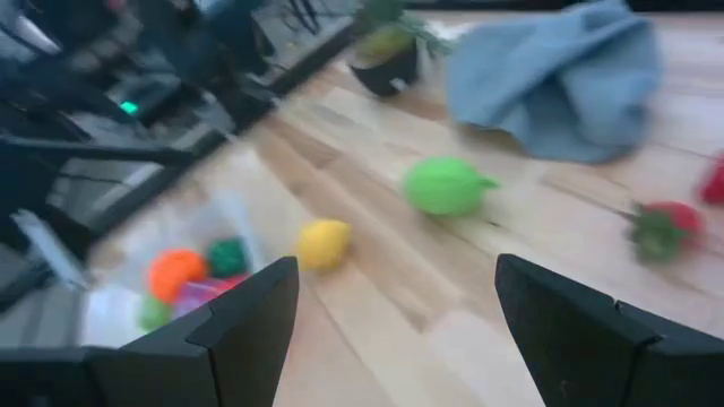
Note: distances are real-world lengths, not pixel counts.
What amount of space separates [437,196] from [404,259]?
0.199ft

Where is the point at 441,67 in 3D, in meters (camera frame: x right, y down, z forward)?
(0.108, -0.192, 0.506)

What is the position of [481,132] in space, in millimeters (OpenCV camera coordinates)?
(122, -76, 379)

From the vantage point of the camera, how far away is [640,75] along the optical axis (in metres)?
0.288

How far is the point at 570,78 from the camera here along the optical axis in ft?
0.987

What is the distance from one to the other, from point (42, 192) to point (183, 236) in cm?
27.6

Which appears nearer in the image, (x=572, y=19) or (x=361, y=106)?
(x=572, y=19)

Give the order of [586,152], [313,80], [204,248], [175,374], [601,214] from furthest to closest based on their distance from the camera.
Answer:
[313,80] > [204,248] > [586,152] > [601,214] > [175,374]

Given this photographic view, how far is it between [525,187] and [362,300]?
0.166 metres

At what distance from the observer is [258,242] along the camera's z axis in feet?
1.398

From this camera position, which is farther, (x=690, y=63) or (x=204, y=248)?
(x=204, y=248)

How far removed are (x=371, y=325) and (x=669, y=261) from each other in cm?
20.0

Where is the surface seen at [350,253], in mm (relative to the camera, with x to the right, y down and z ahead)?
(-12, 45, 347)

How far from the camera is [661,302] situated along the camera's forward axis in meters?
0.209

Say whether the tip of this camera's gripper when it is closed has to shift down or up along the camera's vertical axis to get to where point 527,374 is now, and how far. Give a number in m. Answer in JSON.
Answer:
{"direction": "down", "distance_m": 0.081}

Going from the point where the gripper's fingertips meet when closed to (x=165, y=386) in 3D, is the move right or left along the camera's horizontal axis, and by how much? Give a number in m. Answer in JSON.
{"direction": "left", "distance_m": 0.036}

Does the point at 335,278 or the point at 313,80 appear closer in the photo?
the point at 335,278

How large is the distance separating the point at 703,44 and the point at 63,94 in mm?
553

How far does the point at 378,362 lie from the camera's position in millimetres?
263

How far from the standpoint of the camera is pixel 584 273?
240 millimetres

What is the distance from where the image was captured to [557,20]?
0.336 metres

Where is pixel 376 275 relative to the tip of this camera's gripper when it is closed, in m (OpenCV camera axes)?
(0.001, 0.041, 0.208)

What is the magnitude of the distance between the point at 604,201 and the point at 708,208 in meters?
0.056

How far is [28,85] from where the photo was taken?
0.953ft

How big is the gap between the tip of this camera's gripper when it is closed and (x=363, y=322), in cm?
19.6

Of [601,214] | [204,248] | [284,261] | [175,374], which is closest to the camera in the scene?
[175,374]

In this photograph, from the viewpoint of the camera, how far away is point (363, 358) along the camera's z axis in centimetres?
27.0
